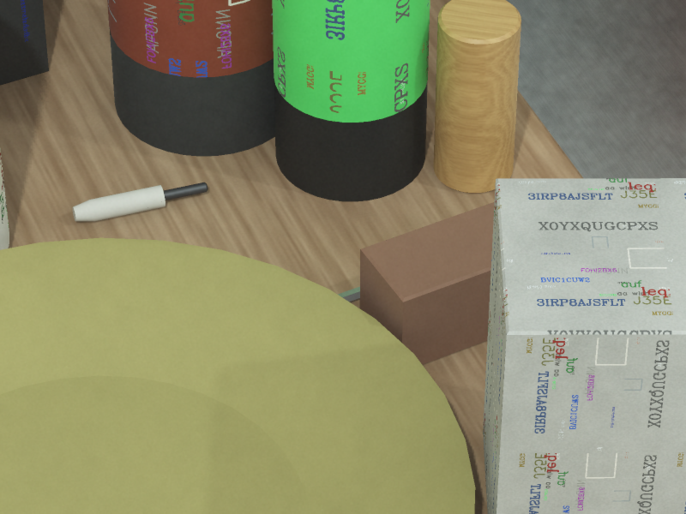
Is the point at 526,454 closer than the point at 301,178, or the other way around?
the point at 526,454

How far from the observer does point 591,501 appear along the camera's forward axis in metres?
0.891

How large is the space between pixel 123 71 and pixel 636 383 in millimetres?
312

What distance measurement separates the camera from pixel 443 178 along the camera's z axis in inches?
42.34

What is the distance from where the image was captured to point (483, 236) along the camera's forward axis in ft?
3.280

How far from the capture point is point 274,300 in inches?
39.43

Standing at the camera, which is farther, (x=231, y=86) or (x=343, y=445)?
(x=231, y=86)

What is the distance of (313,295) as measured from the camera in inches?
39.34

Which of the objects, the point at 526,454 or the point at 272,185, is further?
the point at 272,185

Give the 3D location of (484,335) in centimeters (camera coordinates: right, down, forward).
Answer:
(5.2, 2.9, 100.8)

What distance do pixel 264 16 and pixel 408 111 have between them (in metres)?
0.067

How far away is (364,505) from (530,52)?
1.241 m

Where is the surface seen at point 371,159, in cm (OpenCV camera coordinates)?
(1.1, -3.8, 105.8)

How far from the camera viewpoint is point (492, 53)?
102.8cm

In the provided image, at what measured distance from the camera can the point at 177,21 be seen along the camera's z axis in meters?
1.048

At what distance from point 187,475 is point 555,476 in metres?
0.142

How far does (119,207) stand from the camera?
1058 mm
